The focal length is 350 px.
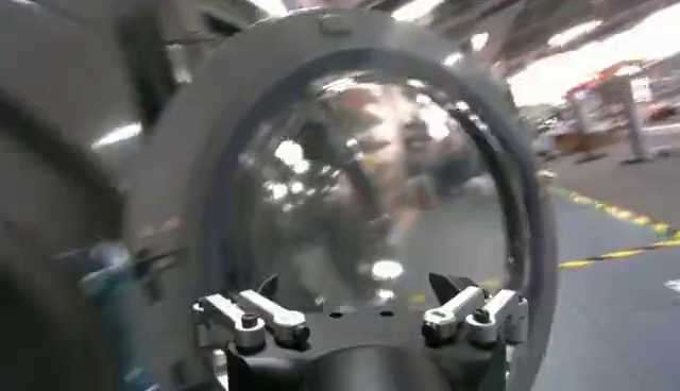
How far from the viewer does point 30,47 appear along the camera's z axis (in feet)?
1.07

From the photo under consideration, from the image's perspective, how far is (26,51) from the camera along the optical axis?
0.32 metres

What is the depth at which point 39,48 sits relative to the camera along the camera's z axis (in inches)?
13.20

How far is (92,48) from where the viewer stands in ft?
1.29

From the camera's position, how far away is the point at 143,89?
0.45 m

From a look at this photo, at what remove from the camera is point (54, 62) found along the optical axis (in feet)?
1.14
